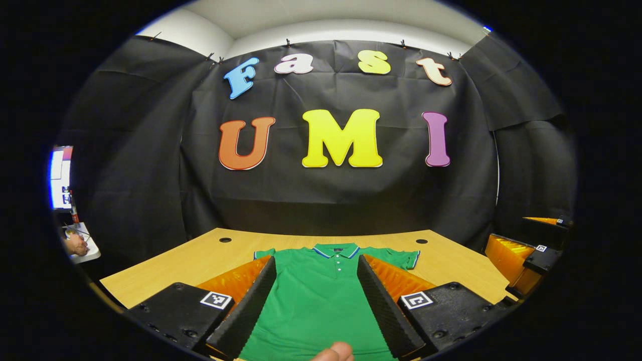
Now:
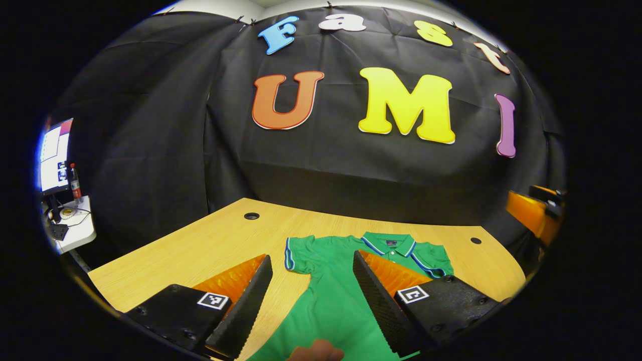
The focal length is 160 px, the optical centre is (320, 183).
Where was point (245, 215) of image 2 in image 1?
[219, 240]
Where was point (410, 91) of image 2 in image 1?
[342, 128]
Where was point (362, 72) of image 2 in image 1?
[304, 115]
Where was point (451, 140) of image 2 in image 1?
[379, 163]
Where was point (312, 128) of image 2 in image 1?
[267, 167]
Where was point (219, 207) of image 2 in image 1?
[197, 236]
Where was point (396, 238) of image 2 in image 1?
[342, 246]
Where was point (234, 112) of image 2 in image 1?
[204, 153]
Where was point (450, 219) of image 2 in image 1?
[394, 226]
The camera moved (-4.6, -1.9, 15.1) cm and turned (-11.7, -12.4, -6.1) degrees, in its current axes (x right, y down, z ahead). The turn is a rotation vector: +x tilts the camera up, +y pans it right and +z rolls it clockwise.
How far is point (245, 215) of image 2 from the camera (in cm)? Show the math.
Same point in image 1: (219, 240)
Lens distortion: too large to triangulate
Estimated depth ≈ 50.9 cm
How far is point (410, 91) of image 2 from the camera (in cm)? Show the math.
Same point in image 1: (342, 128)
Lens distortion: too large to triangulate
Estimated depth ≈ 39.4 cm
